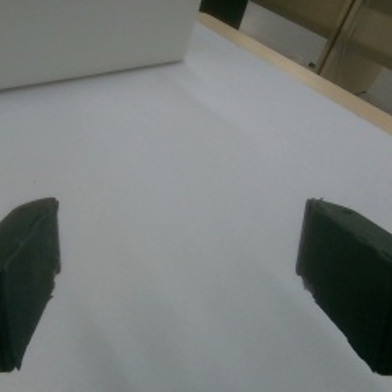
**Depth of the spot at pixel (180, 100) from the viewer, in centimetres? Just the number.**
37.8

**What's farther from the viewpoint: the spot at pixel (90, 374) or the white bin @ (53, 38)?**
white bin @ (53, 38)

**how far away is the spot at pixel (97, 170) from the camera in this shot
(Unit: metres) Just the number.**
0.273

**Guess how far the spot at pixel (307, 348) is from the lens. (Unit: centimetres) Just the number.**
20.8

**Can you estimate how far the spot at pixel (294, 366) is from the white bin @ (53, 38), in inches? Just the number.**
12.8

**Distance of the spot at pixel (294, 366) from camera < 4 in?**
no

